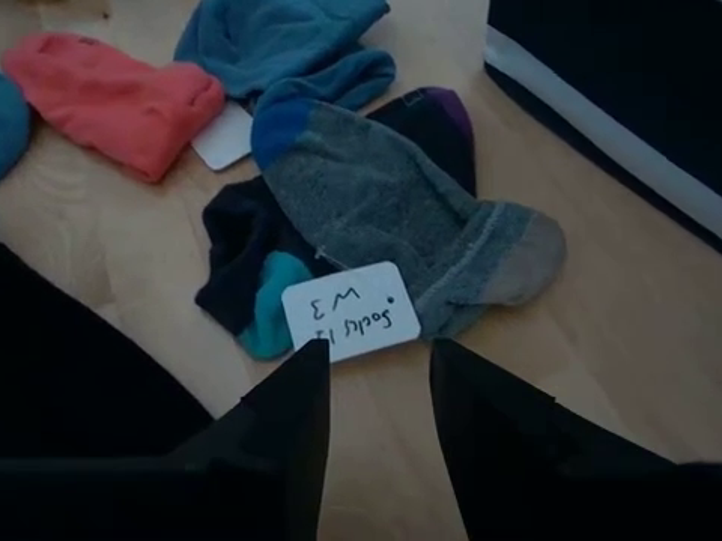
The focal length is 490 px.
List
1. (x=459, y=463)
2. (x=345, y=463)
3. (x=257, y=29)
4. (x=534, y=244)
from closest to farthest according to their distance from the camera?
(x=459, y=463)
(x=345, y=463)
(x=534, y=244)
(x=257, y=29)

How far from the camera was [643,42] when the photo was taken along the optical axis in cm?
20.7

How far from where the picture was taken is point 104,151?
0.797 feet

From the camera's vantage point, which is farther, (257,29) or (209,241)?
(257,29)

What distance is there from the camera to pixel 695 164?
22.2cm

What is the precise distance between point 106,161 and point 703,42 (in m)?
0.270

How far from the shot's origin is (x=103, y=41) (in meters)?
0.291

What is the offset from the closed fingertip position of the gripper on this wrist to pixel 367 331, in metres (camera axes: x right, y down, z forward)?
(-0.002, 0.006, 0.088)

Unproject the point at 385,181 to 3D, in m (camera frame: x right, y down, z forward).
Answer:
(0.011, -0.041, 0.226)

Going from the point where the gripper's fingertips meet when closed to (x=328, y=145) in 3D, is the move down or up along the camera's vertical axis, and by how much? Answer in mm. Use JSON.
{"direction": "up", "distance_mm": 79}

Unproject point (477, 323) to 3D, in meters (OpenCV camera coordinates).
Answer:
(0.051, 0.023, 0.218)

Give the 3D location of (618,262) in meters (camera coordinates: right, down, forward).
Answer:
(0.121, -0.004, 0.236)

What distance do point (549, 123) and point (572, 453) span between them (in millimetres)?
247

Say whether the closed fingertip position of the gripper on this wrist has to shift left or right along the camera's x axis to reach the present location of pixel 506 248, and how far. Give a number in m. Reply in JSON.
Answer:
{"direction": "right", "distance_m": 0.058}

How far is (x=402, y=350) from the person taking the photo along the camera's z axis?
0.691 feet

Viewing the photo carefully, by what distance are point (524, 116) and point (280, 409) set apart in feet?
0.833

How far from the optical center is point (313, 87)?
0.835 feet

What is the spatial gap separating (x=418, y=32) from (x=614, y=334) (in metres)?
0.210

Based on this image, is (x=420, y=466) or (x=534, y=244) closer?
(x=420, y=466)

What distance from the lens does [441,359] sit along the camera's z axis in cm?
9.6

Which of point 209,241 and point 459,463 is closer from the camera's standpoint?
point 459,463

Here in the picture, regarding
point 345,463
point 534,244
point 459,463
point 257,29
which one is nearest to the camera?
point 459,463

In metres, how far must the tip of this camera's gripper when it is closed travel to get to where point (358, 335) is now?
0.088

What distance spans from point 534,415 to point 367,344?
12.7 cm

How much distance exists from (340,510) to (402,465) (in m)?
0.029

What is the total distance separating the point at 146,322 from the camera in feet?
0.691

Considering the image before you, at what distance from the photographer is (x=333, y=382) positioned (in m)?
0.203
